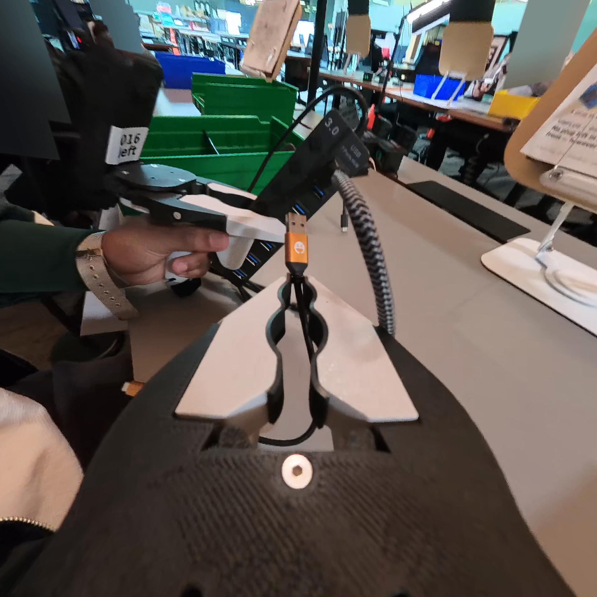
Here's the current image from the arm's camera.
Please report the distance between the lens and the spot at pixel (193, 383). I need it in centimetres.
I'd estimate 7.2 centimetres.
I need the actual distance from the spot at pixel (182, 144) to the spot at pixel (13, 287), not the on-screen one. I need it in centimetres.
approx 38.8 centimetres
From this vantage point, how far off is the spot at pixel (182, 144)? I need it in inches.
Depth: 18.9 inches.
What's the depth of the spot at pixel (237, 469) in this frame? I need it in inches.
I'd say 2.0 inches.
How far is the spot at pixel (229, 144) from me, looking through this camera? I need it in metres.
It's 0.512 metres away.
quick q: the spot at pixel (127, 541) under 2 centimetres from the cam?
No
